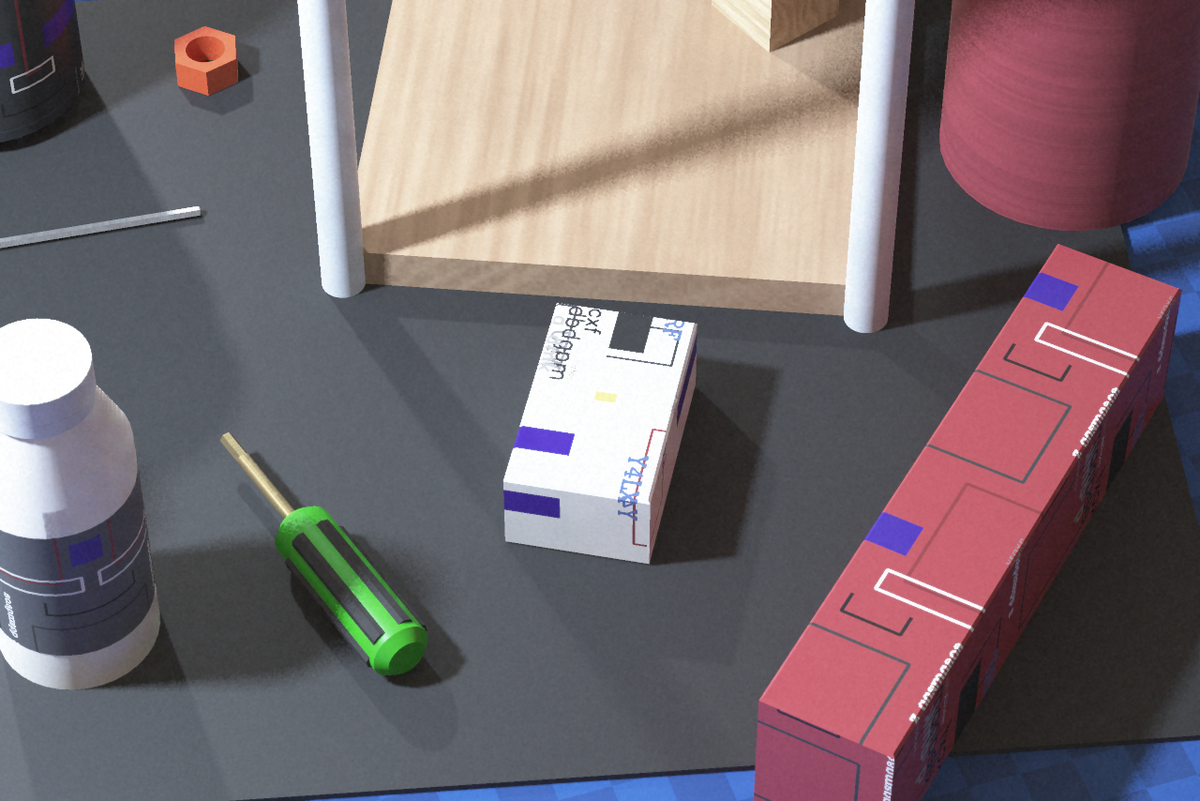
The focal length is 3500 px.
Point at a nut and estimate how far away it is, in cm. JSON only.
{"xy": [206, 50], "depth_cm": 112.4}
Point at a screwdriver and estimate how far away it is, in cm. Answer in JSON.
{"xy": [342, 580], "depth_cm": 95.7}
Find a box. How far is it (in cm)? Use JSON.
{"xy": [968, 540], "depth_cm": 92.9}
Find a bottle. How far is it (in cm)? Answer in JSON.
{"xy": [68, 517], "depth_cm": 90.3}
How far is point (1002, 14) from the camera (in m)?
1.024
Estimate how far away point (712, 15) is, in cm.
112.1
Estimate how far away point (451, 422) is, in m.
1.020
